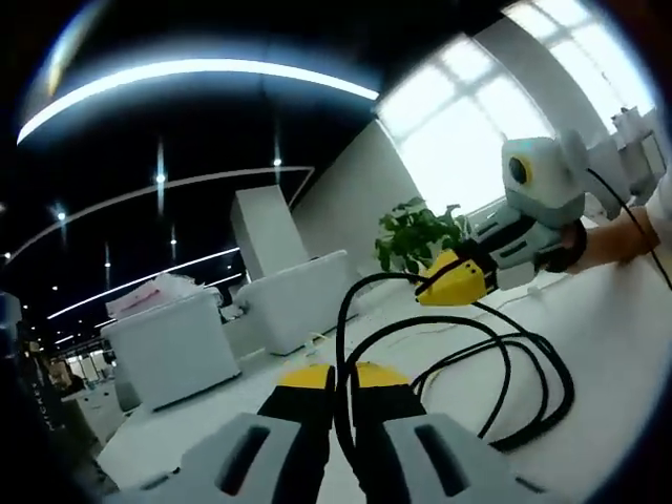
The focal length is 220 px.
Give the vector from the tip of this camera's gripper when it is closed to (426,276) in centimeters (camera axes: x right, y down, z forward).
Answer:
(7.4, -3.2, 5.6)

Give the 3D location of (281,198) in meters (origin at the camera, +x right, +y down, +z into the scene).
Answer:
(-0.965, -0.892, 3.315)

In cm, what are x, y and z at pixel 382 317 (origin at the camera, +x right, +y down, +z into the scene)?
(11.2, 17.6, 60.7)

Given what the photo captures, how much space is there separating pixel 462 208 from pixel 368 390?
2.522 metres

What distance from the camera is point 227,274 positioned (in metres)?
5.011

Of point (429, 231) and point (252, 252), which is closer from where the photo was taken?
point (429, 231)

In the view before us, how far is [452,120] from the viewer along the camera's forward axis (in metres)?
1.881

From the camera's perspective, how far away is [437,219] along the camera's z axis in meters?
0.811

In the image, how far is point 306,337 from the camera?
664 millimetres

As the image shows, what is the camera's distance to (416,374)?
9.68 inches

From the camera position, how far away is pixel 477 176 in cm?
191.6

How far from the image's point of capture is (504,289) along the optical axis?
13.6cm

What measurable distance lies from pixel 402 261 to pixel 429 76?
7.924ft

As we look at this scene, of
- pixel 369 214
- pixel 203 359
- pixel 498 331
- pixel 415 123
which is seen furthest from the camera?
pixel 369 214

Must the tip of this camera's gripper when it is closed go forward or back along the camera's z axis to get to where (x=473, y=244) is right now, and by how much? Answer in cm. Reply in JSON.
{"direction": "forward", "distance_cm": 4.6}

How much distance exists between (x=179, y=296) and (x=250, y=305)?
23.0 centimetres

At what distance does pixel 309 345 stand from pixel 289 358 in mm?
200

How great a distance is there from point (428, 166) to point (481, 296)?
257.2 cm

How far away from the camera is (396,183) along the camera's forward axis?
8.769 feet

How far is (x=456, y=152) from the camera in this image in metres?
1.998

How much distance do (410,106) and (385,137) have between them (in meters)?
0.544

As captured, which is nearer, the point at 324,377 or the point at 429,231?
the point at 324,377

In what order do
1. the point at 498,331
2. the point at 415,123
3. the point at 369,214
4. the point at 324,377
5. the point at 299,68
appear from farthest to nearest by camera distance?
the point at 369,214 → the point at 415,123 → the point at 299,68 → the point at 498,331 → the point at 324,377

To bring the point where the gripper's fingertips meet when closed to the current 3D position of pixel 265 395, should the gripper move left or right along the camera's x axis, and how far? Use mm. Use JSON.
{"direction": "left", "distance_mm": 153}

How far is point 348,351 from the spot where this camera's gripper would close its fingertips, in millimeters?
365

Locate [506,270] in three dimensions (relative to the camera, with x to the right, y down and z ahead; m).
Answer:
(0.118, 0.011, 0.128)
